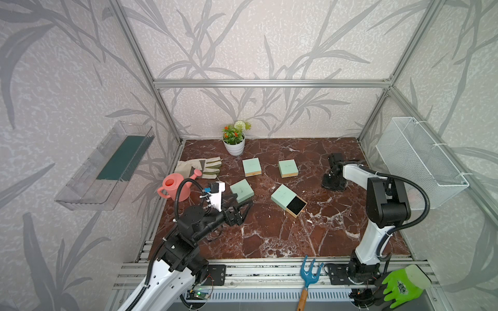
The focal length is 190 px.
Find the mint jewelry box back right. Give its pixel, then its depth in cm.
(288, 168), 105.5 cm
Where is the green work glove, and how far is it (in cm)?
(405, 285), 71.5 cm
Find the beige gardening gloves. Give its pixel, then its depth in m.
(209, 167), 1.079 m
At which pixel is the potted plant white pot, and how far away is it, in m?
(237, 149), 1.095 m
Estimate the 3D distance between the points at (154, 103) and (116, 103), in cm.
27.2
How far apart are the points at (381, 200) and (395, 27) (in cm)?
74.9
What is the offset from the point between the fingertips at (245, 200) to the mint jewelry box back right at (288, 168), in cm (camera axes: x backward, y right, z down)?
-37.2, 20.5, -8.8
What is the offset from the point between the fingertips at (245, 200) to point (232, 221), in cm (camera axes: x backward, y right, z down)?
8.2, -3.5, 4.9
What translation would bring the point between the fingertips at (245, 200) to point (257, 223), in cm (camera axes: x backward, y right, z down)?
-20.5, 3.8, 15.8
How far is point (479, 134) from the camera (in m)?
0.598
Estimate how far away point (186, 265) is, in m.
0.527
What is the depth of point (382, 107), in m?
1.052
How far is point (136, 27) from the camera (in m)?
0.787
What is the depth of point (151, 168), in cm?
98.8
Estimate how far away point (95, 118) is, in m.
0.653
